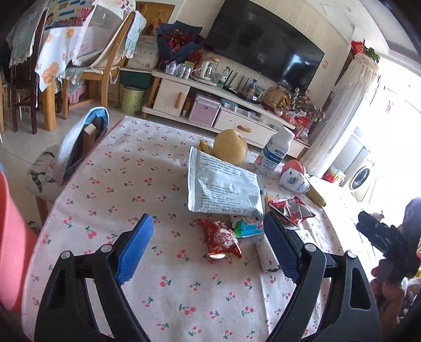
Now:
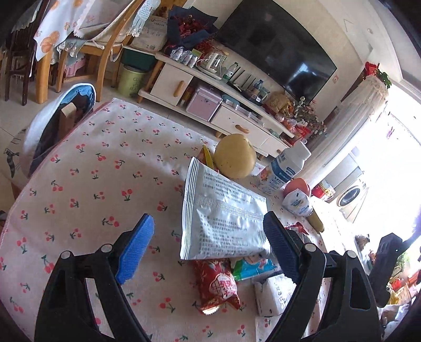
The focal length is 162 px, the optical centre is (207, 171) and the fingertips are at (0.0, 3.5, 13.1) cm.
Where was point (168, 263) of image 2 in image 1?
[182, 225]
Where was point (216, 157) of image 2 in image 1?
[214, 150]
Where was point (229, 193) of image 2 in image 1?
[221, 168]
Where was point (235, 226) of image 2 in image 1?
[228, 190]
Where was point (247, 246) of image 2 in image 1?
[239, 204]
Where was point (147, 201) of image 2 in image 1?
[164, 184]
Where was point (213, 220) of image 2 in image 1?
[210, 186]
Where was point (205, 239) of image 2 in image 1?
[205, 197]
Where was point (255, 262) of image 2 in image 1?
[252, 223]
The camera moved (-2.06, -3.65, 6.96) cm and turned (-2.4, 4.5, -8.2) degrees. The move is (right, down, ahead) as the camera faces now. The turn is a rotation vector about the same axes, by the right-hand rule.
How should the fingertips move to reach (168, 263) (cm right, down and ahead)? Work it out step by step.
In image 1: (182, 225)
Lens distortion: too large to triangulate
Estimated depth ≈ 14.4 cm
Right of the camera ≈ -4.0 cm
Down from the camera ≈ 9.5 cm
Offset = (right, down, depth) − fingertips = (-4.0, 9.5, 14.4) − (0.0, 3.5, 13.1) = (-4.0, 6.0, 1.3) cm
Between the fingers? no
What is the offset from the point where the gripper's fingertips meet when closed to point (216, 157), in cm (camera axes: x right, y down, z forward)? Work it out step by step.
In image 1: (214, 150)
Lens distortion: small
Without the rotation = (214, 150) rotated by (2.4, -4.5, 8.2) degrees = (205, 143)
Disparity in y = 143 − 157 = -14 px
Pixels from centre = 143 − 171 = -28 px
Depth = (focal length × move down − pixels from centre × move ahead) ÷ disparity = (162 × (-3.65) − (-28) × 6.96) ÷ (-14) = (-591.3 − (-194.88)) ÷ (-14) = -396.42 ÷ (-14) = 28.3 cm
Right of the camera = (x − centre x) × depth ÷ focal length = (216 − 207) × 28.3 ÷ 162 = 1.6 cm
Down from the camera = (y − centre y) × depth ÷ focal length = (157 − 171) × 28.3 ÷ 162 = -2.4 cm
Offset = (right, down, depth) − fingertips = (1.6, -2.4, 28.3) − (0.0, 3.5, 13.1) = (1.6, -5.9, 15.2) cm
Between the fingers? no
